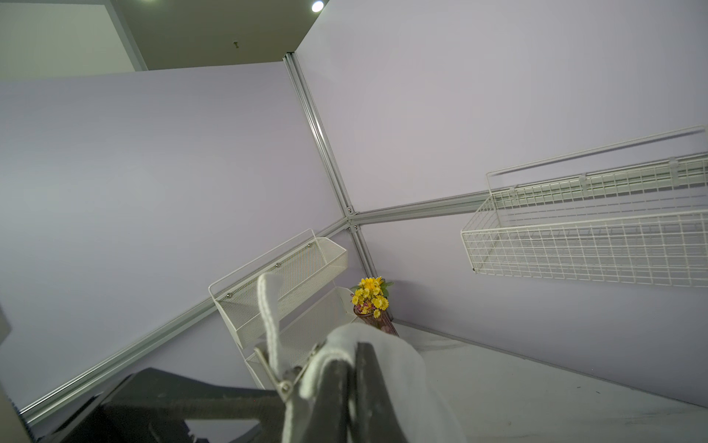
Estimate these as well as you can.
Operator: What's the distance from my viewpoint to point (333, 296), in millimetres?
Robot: Around 805 millimetres.
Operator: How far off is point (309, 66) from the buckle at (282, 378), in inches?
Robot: 33.4 inches
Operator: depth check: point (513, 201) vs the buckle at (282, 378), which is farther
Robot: My answer is point (513, 201).
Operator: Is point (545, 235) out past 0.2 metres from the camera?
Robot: Yes
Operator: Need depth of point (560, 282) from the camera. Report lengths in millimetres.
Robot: Point (560, 282) sits about 504 millimetres away.
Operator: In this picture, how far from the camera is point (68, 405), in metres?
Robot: It's roughly 0.452 metres from the lens.
